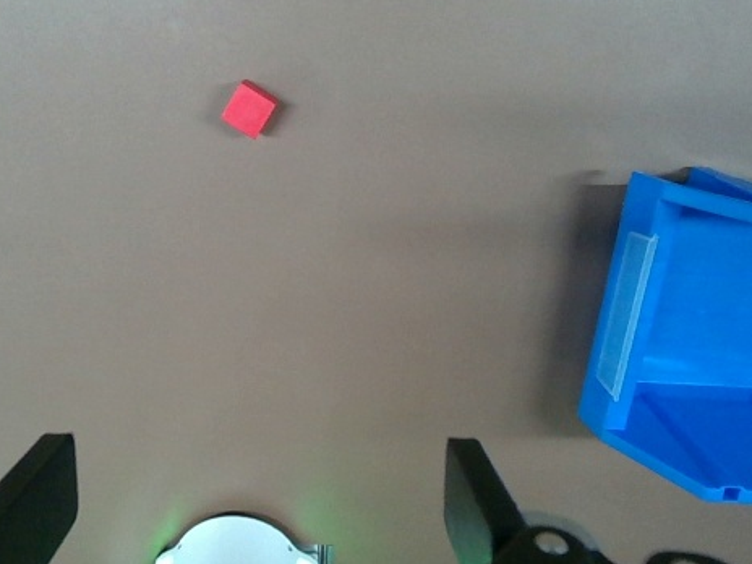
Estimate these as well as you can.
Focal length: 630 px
**Question:** Must the end effector translate rightward to align with the sharp red cube seen at (252, 104)? Yes or no?
**Answer:** no

**Question:** Please estimate how far the sharp red cube seen at (252, 104) lies ahead of the gripper tips along its pointing axis. Give it in inches.
**Answer:** 14.6

**Question:** Going by the picture from the wrist, should the gripper shift up or shift down to point at the sharp red cube seen at (252, 104)?
**Answer:** up

